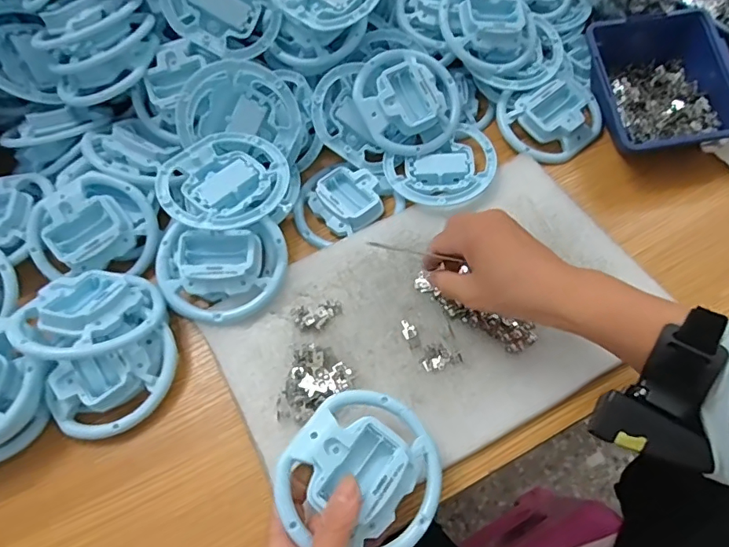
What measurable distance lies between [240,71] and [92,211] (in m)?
0.174

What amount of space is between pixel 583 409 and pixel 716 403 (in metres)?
0.094

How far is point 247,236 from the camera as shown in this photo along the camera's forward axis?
42.1 centimetres

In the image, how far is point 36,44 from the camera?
1.550ft

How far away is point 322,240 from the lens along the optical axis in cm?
46.2

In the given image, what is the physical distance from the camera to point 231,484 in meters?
0.367

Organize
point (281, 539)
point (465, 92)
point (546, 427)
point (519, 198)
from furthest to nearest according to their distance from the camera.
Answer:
point (465, 92), point (519, 198), point (546, 427), point (281, 539)

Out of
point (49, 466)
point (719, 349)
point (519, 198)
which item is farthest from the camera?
point (519, 198)

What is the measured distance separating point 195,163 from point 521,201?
290mm

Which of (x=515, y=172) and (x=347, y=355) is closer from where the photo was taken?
(x=347, y=355)

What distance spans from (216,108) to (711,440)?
1.476 feet

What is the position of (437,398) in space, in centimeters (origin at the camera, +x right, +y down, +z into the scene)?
(5.5, 9.4, 37.2)

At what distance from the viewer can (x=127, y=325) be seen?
16.28 inches

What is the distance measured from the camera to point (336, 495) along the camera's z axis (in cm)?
29.3

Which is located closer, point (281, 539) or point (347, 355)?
point (281, 539)

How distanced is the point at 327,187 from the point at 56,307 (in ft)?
0.773

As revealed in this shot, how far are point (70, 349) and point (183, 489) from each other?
0.419 ft

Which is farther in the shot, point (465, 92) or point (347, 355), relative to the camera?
point (465, 92)

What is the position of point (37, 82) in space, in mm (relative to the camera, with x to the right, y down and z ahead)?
(-308, -181, 506)

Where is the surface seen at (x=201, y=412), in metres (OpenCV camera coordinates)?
(-0.124, 0.107, 0.400)

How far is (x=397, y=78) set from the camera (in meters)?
0.471

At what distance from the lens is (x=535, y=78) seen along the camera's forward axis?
19.23 inches

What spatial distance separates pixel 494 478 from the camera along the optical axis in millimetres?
991
